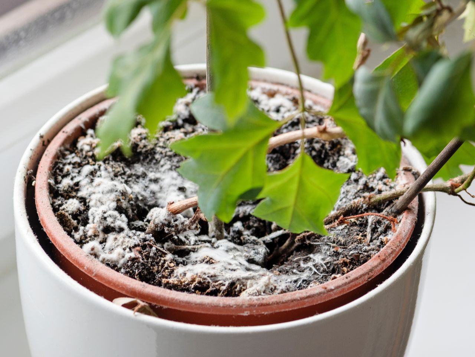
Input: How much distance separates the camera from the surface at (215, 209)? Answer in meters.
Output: Approximately 0.281 m.
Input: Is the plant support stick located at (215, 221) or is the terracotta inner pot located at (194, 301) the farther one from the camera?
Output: The plant support stick.
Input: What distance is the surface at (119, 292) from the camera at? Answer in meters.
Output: Approximately 0.300 m.
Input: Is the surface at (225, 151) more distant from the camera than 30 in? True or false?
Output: False.
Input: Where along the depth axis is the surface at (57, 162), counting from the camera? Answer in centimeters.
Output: Approximately 35.3 cm.
